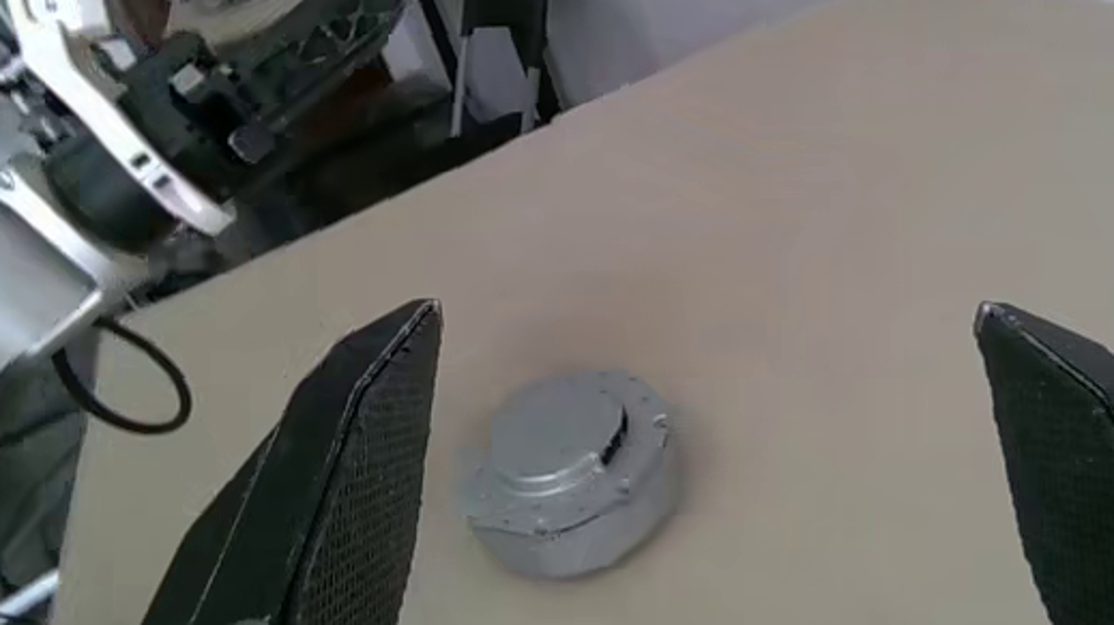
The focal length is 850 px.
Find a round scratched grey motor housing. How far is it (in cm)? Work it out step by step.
Pixel: (574, 486)
Opposite edges: (493, 554), (654, 393)
Apparent size = √((654 - 493)² + (554 - 393)²) = 228 px
Physical size ≈ 8.2 cm
Depth = focal length · physical size / apparent size = 850 · 8.2 / 228 = 30.6 cm
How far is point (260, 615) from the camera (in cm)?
6.0
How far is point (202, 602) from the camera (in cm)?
6.2
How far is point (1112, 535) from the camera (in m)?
0.074
